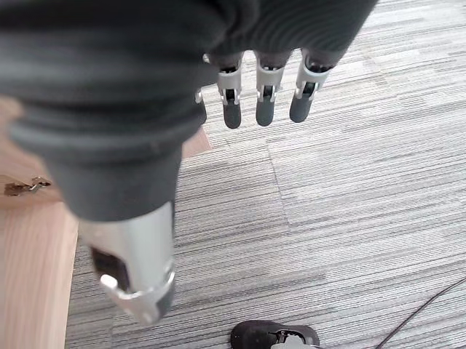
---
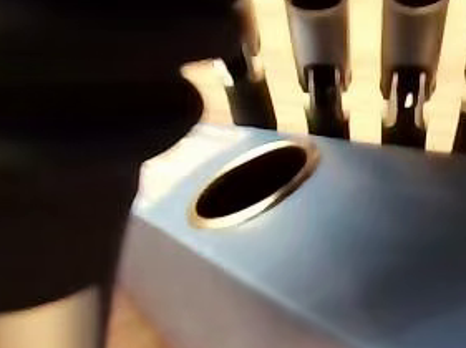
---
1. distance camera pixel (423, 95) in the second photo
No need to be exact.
Maybe 16 centimeters.
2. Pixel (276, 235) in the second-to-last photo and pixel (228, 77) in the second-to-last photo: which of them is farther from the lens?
Pixel (276, 235) in the second-to-last photo, it's more distant.
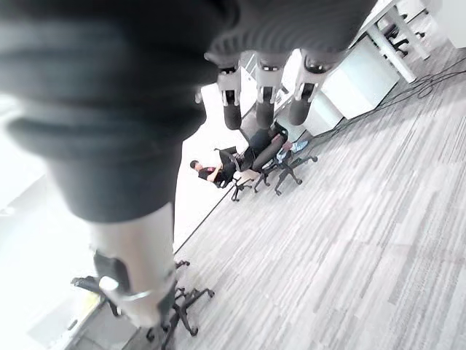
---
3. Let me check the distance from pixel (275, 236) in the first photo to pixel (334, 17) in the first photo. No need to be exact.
My estimate is 48 centimeters.
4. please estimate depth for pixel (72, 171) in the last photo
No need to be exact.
Estimated at 7 centimeters.
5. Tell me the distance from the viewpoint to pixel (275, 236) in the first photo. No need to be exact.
Pixel (275, 236) in the first photo sits about 51 centimeters away.
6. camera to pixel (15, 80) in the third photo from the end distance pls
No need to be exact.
I'd say 5 centimeters.
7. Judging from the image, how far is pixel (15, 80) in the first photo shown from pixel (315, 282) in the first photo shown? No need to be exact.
About 53 centimeters, straight-line.
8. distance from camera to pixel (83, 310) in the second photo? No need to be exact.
Somewhere near 9 centimeters.
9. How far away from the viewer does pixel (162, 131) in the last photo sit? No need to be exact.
Roughly 7 centimeters.
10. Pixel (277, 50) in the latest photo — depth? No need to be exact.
8 centimeters from the camera.
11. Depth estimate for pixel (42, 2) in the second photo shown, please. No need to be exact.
Depth: 6 centimeters.
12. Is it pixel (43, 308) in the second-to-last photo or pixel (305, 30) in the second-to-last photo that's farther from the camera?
Pixel (305, 30) in the second-to-last photo, it's more distant.
